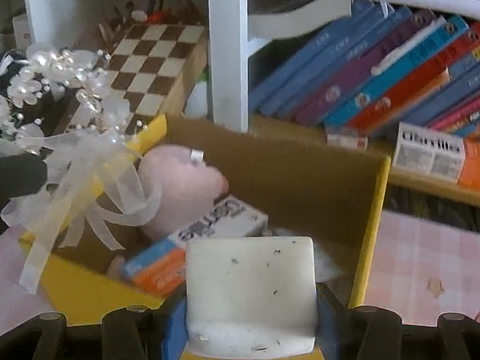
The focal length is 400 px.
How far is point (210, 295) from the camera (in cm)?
13.2
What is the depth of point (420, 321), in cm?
34.1
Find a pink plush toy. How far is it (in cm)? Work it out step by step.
Position in the image: (193, 185)
Endpoints: (153, 148), (193, 221)
Size in the image = √((193 - 153)² + (221 - 148)²) = 83 px
Physical size ≈ 7.9 cm
Depth = focal length · physical size / size in the image = 400 · 7.9 / 83 = 38.1 cm
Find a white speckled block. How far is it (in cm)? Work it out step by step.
Position in the image: (252, 290)
Endpoints: (187, 300), (315, 297)
Size in the image = √((315 - 187)² + (300 - 297)²) = 128 px
Physical size ≈ 4.3 cm
Depth = focal length · physical size / size in the image = 400 · 4.3 / 128 = 13.4 cm
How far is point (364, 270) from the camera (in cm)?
24.0
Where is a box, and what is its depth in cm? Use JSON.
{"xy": [474, 165], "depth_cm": 42.8}
